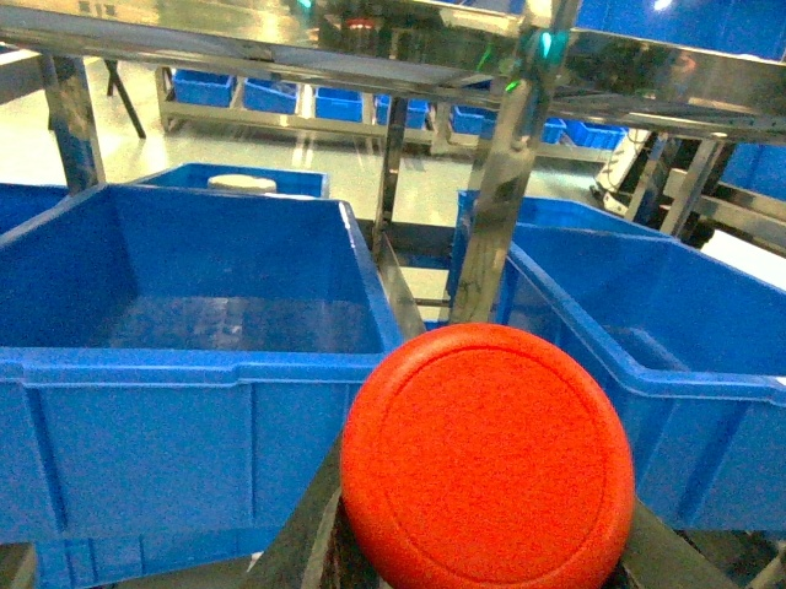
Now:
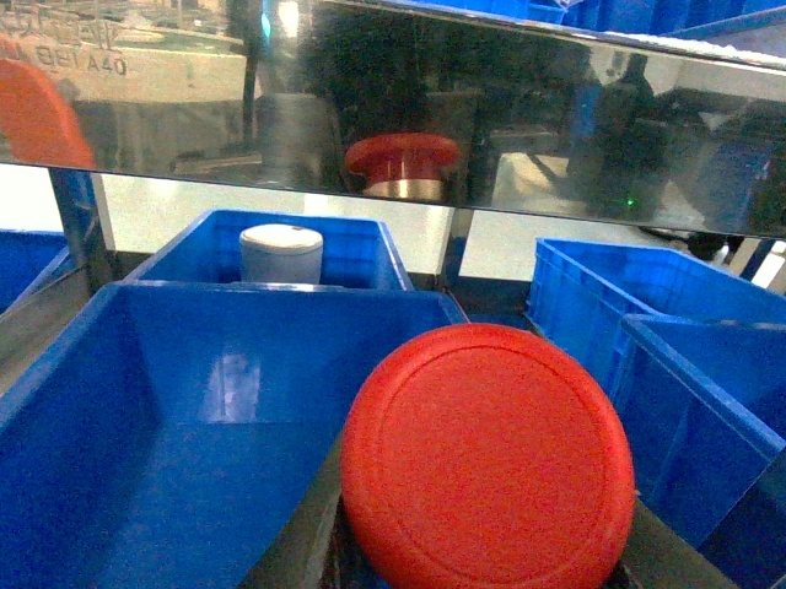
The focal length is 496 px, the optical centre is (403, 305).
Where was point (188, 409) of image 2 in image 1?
[156, 283]
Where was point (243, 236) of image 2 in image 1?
[211, 180]
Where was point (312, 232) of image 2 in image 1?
[268, 180]
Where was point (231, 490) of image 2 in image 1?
[184, 327]
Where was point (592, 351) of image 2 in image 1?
hidden
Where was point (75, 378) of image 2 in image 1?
[74, 225]
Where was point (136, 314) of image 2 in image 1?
[118, 205]
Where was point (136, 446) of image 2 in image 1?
[117, 301]
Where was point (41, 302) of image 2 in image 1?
hidden
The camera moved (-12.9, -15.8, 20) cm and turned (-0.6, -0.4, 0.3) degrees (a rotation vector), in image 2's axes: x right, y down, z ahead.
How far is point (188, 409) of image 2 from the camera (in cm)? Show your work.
In image 1: (156, 283)
Lens distortion: small
Without the rotation = (156, 283) rotated by (0.6, 0.4, -0.3) degrees = (160, 279)
Parallax in y = 279 - 409 = -130 px
Pixels from centre = 279 - 305 = -26 px
Depth = (focal length * move down - pixels from centre * move ahead) / parallax = (496 * (-15.8) - (-26) * 20) / (-130) = (-7836.8 - (-520)) / (-130) = -7316.8 / (-130) = 56.3 cm
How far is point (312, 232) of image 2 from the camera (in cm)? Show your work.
In image 1: (268, 180)
Lens distortion: small
Without the rotation = (268, 180) rotated by (0.6, 0.4, -0.3) degrees = (271, 175)
Parallax in y = 175 - 232 = -57 px
Pixels from centre = 175 - 305 = -130 px
Depth = (focal length * move down - pixels from centre * move ahead) / parallax = (496 * (-15.8) - (-130) * 20) / (-57) = (-7836.8 - (-2600)) / (-57) = -5236.8 / (-57) = 91.9 cm
